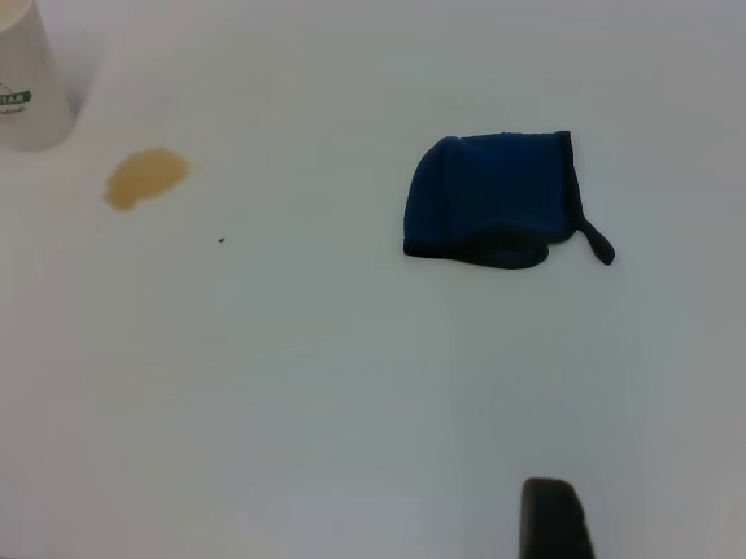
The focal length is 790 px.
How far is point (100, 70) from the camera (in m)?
0.701
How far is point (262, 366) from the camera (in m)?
0.543
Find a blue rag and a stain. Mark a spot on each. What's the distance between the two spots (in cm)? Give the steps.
Blue rag: at (494, 197), depth ≈ 60.6 cm
Stain: at (148, 174), depth ≈ 63.6 cm
Offset in the image plane ≈ 27.6 cm
Depth offset = 63.6 - 60.6 = 3.0 cm
Total distance = √(offset in the image plane² + depth offset²) = √(27.6² + 3.0²) = 27.8 cm
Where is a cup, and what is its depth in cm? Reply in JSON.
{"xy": [35, 116], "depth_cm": 62.5}
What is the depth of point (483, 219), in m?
0.595
